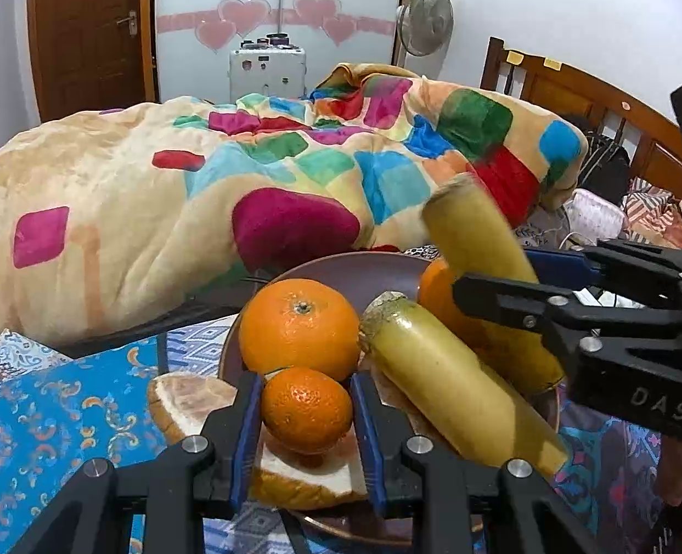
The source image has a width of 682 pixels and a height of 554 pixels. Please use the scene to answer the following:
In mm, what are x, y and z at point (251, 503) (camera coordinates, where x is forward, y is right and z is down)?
(124, -39, 103)

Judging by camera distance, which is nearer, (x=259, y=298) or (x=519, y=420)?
(x=519, y=420)

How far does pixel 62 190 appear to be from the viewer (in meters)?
0.339

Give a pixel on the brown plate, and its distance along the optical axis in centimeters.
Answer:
(352,271), 23.3 centimeters

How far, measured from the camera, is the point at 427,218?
142 mm

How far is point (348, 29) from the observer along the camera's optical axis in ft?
5.238

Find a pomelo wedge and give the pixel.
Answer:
(193, 403)

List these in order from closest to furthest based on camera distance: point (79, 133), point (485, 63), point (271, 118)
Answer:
point (79, 133), point (271, 118), point (485, 63)

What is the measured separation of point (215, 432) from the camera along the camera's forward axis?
0.262 feet

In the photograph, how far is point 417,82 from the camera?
2.210ft

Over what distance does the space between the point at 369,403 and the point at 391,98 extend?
0.783 m

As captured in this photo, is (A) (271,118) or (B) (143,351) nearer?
(B) (143,351)

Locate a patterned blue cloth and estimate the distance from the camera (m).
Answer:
(34, 436), 0.117 m

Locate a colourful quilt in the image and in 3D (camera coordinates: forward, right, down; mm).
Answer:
(198, 205), at (334, -150, -78)

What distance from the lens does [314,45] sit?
1.597m

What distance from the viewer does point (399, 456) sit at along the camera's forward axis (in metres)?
0.075

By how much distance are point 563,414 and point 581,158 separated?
585mm

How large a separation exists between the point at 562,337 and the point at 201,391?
13.8 cm

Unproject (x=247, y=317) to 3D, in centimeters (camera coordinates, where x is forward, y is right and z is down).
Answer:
(15.5, -4.4, 1.9)

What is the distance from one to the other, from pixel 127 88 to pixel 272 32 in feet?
3.601

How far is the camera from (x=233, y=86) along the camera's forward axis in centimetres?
132.2
